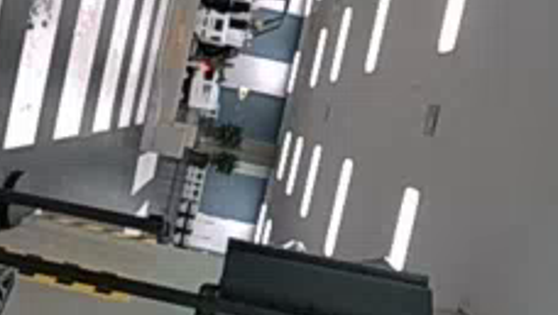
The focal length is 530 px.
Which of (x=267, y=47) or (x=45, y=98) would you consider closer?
(x=45, y=98)

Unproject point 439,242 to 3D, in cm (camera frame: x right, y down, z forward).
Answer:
(111.7, 60.4, 400.3)

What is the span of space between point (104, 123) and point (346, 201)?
10.762 feet

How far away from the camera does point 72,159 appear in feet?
12.394

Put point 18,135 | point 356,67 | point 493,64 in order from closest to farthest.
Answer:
point 18,135 < point 493,64 < point 356,67

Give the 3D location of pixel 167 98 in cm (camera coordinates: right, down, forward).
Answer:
(-155.6, -81.6, 718.8)

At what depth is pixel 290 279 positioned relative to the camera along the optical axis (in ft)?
6.019

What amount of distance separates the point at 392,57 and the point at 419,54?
0.820 meters

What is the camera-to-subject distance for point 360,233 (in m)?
5.802

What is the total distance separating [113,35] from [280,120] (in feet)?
22.603

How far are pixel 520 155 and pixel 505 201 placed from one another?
282 mm

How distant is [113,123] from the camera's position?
4871 millimetres

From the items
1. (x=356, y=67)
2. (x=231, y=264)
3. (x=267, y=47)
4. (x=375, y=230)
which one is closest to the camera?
(x=231, y=264)

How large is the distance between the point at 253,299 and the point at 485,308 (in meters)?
1.955

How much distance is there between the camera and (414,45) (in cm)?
544.8

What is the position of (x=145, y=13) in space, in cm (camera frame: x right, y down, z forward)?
(-134.7, -145.6, 513.4)

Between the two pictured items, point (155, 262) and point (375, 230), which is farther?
point (375, 230)

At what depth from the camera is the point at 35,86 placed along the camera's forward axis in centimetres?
273.0

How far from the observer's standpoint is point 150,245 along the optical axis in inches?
124.18

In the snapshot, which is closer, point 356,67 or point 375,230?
point 375,230

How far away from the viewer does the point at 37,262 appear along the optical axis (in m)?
1.660

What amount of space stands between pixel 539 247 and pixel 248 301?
177.5cm

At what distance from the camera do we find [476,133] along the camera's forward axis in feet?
12.505
